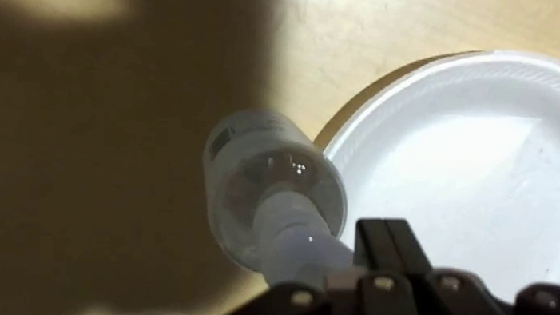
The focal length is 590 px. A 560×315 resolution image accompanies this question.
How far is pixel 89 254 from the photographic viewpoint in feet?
1.069

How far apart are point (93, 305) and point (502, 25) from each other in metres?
0.282

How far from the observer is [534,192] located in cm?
36.2

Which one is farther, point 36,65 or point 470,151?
point 470,151

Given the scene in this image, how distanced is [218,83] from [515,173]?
18.7 centimetres

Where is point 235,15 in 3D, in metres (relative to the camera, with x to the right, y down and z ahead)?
(-0.023, -0.073, 0.309)

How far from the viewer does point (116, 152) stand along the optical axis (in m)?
0.315

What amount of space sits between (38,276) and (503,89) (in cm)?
28.1

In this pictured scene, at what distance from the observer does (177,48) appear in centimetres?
30.8

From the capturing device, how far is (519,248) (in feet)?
1.214

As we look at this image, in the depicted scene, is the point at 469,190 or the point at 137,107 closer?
the point at 137,107

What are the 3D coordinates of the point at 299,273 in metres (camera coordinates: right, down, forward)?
(0.006, 0.035, 0.176)

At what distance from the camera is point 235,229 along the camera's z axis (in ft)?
0.762

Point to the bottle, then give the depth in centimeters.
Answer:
(273,196), 22.6 centimeters

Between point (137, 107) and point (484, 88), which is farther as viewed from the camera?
point (484, 88)

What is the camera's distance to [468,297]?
0.121m

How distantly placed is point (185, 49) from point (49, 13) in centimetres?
6.8

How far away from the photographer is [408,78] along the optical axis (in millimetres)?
320

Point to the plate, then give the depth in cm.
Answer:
[489,178], 35.5 cm
